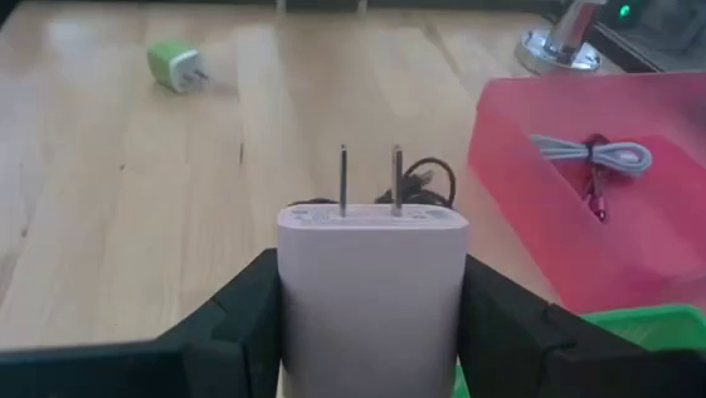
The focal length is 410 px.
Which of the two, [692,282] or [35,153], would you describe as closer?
[692,282]

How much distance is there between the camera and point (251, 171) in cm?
31.6

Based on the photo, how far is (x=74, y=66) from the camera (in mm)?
385

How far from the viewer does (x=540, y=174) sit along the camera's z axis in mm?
271

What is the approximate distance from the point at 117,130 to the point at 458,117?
0.306 m

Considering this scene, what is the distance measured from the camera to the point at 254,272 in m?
0.086

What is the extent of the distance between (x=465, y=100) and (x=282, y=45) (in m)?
0.209

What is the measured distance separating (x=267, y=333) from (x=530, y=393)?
0.046 metres

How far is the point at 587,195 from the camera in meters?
0.334

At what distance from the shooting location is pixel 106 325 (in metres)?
0.218

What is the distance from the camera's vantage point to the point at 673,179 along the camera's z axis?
382 millimetres

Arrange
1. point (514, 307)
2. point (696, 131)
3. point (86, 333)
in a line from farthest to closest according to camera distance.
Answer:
point (696, 131) → point (86, 333) → point (514, 307)

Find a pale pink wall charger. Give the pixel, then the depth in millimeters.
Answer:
(370, 299), 87 millimeters

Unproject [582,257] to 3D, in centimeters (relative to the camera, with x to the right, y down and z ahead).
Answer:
(13.6, 3.5, 24.7)

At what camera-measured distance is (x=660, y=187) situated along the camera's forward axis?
37.1 centimetres

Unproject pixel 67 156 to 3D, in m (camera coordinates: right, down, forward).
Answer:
(-0.215, -0.032, 0.302)

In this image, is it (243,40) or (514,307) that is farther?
(243,40)

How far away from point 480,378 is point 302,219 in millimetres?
50
